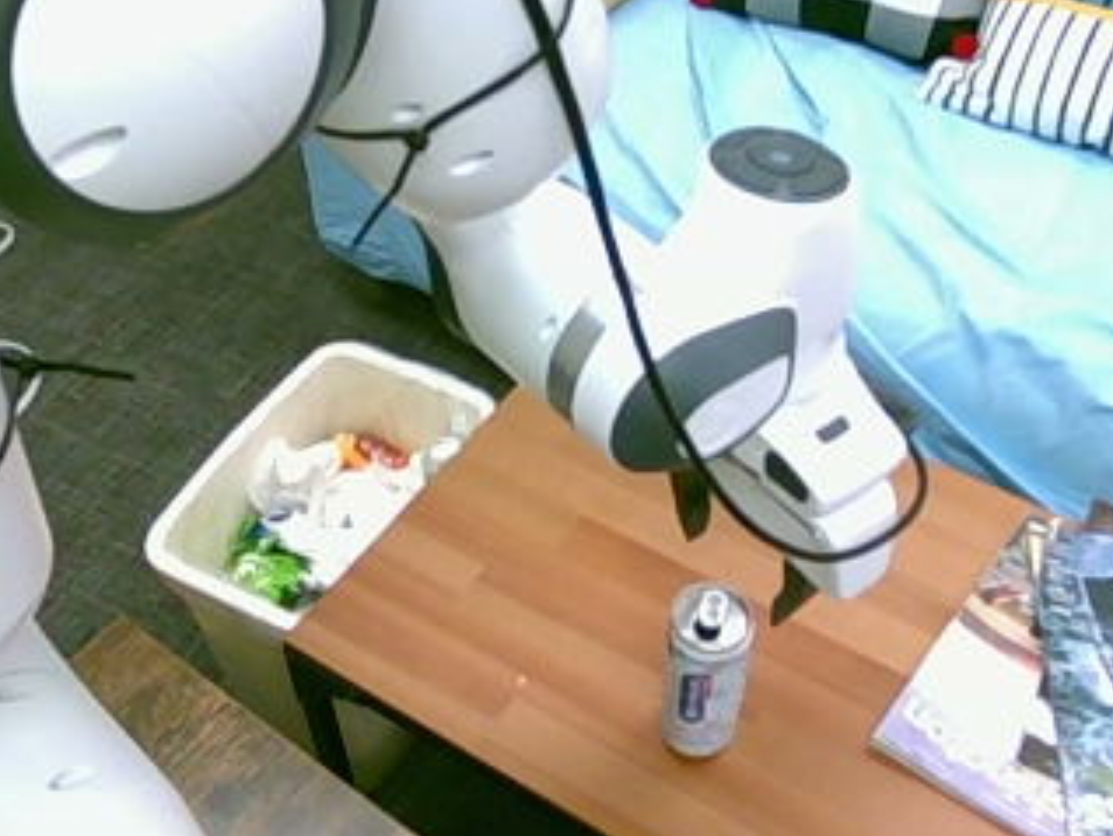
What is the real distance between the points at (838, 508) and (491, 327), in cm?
21.2
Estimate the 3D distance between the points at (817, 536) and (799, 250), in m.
0.19
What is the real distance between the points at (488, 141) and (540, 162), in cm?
2.7
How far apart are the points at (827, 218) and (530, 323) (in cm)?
14.9
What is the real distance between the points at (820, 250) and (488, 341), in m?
0.17
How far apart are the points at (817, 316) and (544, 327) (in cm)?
13.7
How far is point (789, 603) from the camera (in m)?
0.86
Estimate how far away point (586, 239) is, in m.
0.67
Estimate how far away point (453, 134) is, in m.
0.44
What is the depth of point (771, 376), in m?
0.66
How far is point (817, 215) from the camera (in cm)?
64.3
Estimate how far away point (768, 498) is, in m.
0.80
